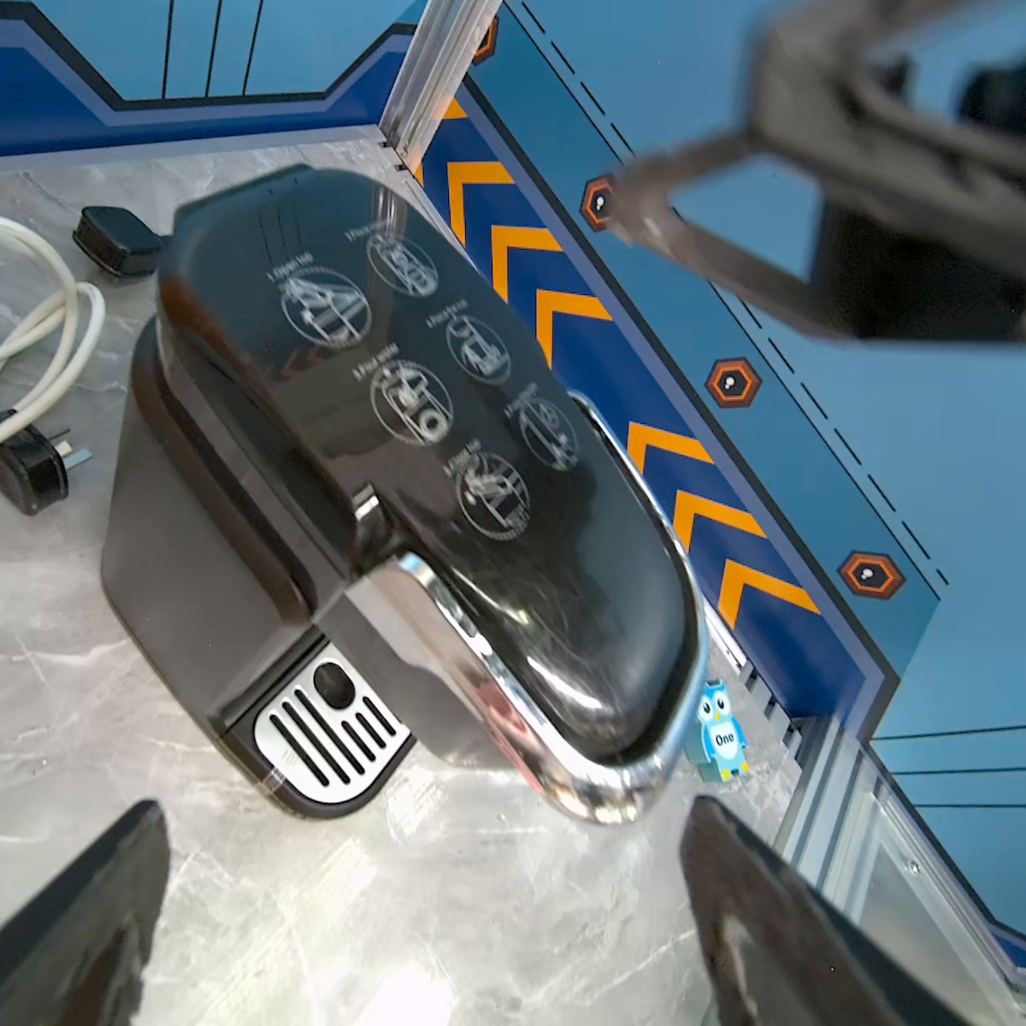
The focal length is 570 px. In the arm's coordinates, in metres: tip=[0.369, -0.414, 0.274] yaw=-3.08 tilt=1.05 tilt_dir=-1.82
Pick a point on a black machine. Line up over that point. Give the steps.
Black machine: at (393, 553)
Where the gripper would land: (194, 835)
Error right in the picture ≈ 0.004 m
Error up in the picture ≈ 0.058 m
Picture right, in the arm's axes = (cos(yaw), sin(yaw)) = (cos(-3.08), sin(-3.08)) = (-0.998, -0.062)
Picture up, in the arm's axes = (-sin(yaw), cos(yaw)) = (0.062, -0.998)
Move = error right · picture right + error up · picture up = 0.004 · (-0.998, -0.062) + 0.058 · (0.062, -0.998) = (0.000, -0.058) m
New position = tip + move = (0.369, -0.414) + (0.000, -0.058) = (0.369, -0.472) m
Distance to move = √(0.000² + (-0.058)²) = 0.058 m
Lined up before the move (within 0.02 m)? 0.058 ≥ 0.02, so no
